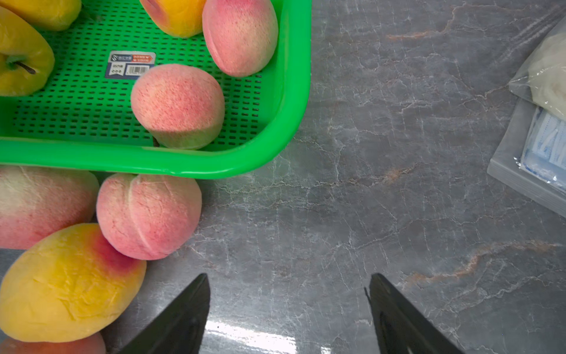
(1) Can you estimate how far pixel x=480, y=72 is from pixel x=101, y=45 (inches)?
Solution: Roughly 18 inches.
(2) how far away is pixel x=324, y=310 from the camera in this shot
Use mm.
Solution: Around 194 millimeters.
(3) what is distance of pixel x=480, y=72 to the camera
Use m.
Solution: It's roughly 0.25 meters from the lens.
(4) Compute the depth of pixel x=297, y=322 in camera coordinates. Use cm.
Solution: Pixel x=297, y=322 sits about 19 centimeters away.
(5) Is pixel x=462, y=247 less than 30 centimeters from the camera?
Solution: yes
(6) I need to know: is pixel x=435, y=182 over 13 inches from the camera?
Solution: no
